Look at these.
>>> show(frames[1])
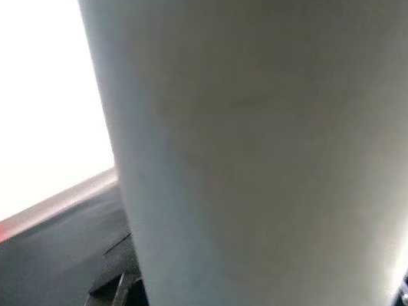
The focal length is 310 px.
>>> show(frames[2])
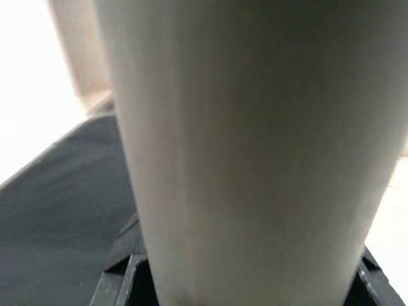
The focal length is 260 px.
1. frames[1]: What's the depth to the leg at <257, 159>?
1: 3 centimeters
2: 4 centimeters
2
